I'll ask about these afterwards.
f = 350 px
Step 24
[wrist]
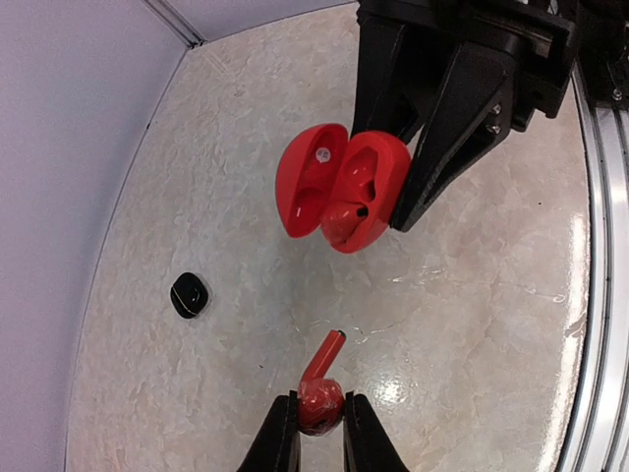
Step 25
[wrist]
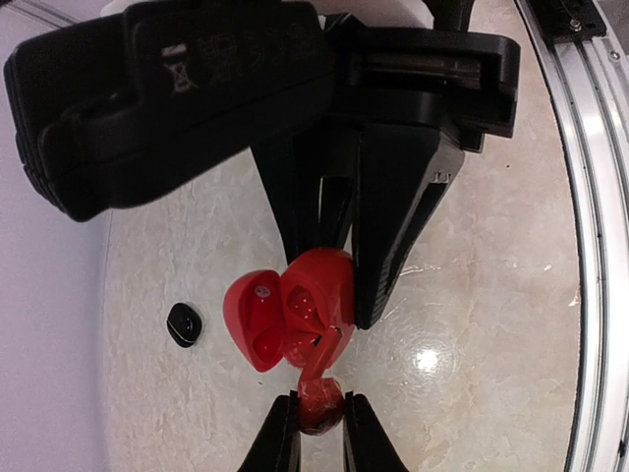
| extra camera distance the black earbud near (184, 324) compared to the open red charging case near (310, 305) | 11.0 in |
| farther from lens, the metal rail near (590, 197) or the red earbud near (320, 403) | the metal rail |
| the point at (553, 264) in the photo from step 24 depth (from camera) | 9.8 in |
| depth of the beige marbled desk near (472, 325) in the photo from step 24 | 10.5 in |
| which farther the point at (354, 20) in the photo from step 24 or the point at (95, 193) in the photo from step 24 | the point at (95, 193) in the photo from step 24 |
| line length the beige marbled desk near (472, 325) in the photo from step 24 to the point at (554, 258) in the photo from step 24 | 3.7 in |
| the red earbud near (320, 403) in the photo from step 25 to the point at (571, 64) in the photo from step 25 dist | 13.1 in |
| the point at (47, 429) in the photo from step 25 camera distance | 17.4 in |
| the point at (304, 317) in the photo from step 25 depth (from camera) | 4.6 in |
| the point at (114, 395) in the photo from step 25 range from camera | 20.0 in |
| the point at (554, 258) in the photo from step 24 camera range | 9.8 in |
